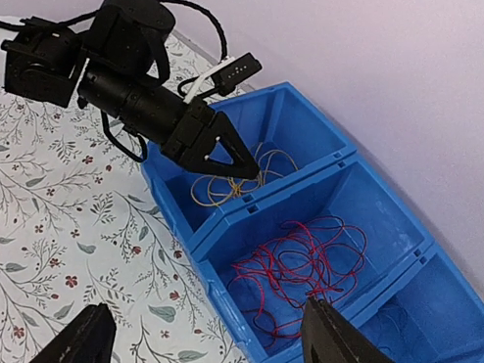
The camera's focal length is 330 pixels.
Within 50 mm, is the end effector aimed at the blue bin at [266, 114]?
(A) No
(B) Yes
(A) No
how much further forward from the gripper tips to the blue bin at [266, 114]
(A) 683 mm
(B) 1173 mm
(C) 397 mm
(C) 397 mm
